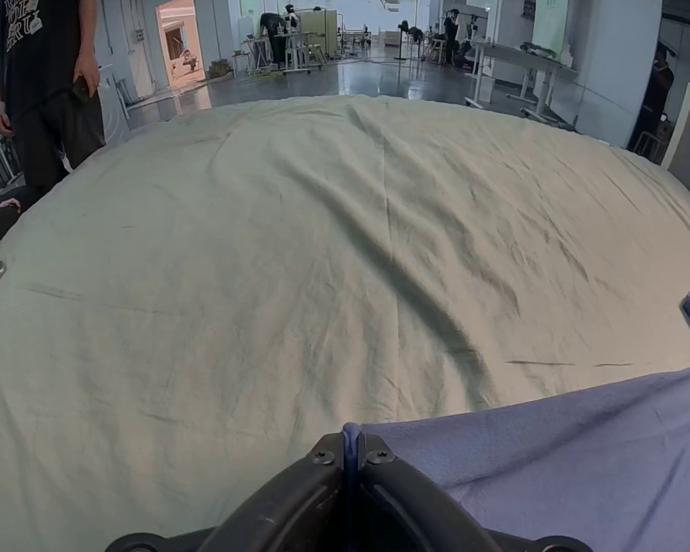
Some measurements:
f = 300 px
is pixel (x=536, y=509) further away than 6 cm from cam yes
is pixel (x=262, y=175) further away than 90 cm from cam no
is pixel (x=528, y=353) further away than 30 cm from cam no
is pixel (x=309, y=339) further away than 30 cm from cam no
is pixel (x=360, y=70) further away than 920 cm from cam no
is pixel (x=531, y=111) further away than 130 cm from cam yes
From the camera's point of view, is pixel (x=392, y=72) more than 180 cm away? yes
